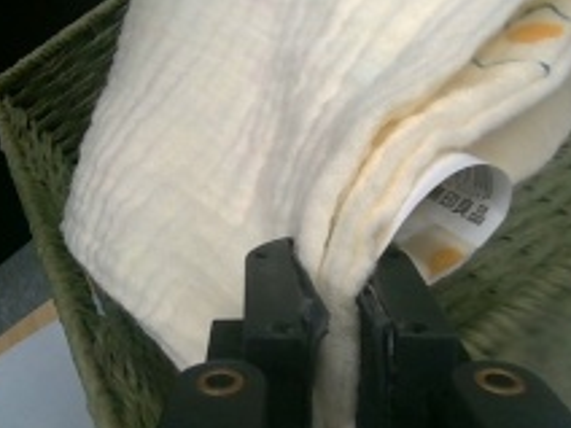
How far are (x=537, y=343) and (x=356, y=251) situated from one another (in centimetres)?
7.5

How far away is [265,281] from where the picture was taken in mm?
93

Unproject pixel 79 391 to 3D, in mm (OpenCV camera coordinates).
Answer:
(-110, 95, 303)

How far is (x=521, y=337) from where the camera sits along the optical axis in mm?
136

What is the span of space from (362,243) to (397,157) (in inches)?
0.77

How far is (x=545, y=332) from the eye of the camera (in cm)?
14.5

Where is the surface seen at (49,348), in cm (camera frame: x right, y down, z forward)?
(-13.6, 7.8, 32.9)

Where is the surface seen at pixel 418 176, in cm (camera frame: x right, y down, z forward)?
(2.4, -0.7, 10.9)

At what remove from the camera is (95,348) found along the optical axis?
17.1 cm

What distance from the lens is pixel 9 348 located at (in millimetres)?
350

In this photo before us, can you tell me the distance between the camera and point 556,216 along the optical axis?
0.891 feet

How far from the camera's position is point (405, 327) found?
0.078 m

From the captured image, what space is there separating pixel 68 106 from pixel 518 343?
0.869 ft

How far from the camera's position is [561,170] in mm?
285

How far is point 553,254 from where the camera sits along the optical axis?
10.25 inches

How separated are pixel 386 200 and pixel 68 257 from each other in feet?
0.452

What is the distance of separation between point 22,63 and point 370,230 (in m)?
0.254
